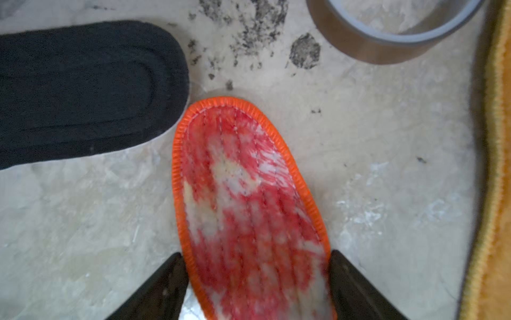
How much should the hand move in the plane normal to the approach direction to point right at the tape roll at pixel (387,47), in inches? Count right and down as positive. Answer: [2.5, -3.7]
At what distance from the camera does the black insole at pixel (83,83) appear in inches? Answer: 3.9
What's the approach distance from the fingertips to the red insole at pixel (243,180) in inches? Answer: 0.6
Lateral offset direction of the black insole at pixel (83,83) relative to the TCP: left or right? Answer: left
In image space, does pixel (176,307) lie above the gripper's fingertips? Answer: no
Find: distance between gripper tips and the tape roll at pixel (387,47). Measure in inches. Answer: 4.8
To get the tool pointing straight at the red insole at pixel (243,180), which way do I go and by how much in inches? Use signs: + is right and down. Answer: [-0.2, -1.5]
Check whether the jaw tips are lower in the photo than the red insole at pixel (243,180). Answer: yes
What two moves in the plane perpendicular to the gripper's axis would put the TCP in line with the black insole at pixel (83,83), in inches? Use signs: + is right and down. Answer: [-3.8, -3.1]
